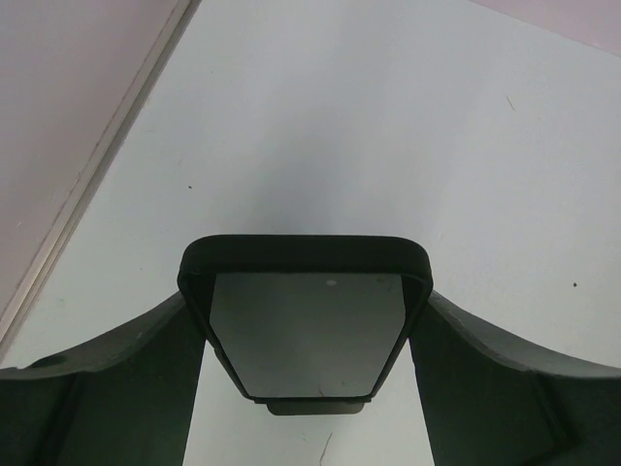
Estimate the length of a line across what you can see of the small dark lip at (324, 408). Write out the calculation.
Real span ≈ 6.6 cm
Edges: (268, 408), (362, 408)
Span in the image = 362 − 268 = 94 px
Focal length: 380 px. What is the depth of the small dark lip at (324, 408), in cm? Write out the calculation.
Depth = focal length × real span / span in the image = 380 × 6.6 / 94 = 26.7 cm
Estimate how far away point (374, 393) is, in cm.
20.9
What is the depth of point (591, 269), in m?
0.286
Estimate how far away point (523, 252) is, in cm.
28.9
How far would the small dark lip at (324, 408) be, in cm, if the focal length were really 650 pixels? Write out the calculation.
Depth = focal length × real span / span in the image = 650 × 6.6 / 94 = 45.6 cm
